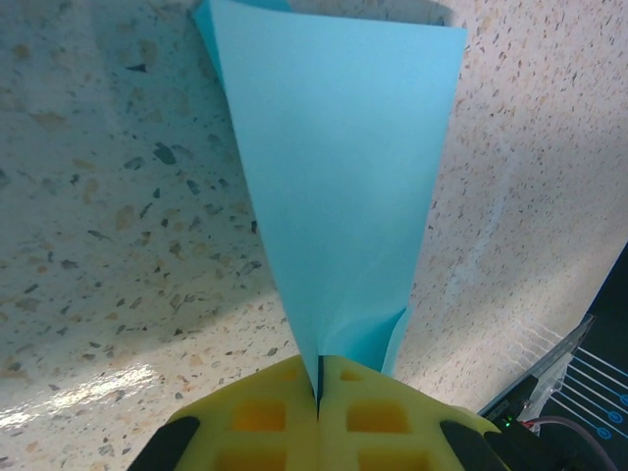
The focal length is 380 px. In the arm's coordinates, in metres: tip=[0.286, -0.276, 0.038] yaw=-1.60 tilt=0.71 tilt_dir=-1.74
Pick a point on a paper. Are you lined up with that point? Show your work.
Paper: at (339, 177)
Spot straight below the gripper: (257, 313)
Error right in the image: about 0.029 m
Error up in the image: about 0.036 m
Image right, in the arm's axes = (cos(yaw), sin(yaw)) = (cos(-1.60), sin(-1.60)) = (-0.029, -1.000)
Image up, in the arm's axes = (-sin(yaw), cos(yaw)) = (1.000, -0.029)
Move = error right * image right + error up * image up = 0.029 * (-0.029, -1.000) + 0.036 * (1.000, -0.029) = (0.035, -0.030) m
Goal = tip + move = (0.286, -0.276) + (0.035, -0.030) = (0.321, -0.306) m
Distance to move = sqrt(0.035^2 + (-0.030)^2) = 0.046 m
Lined up (within 0.02 m)? 0.046 >= 0.02, so no
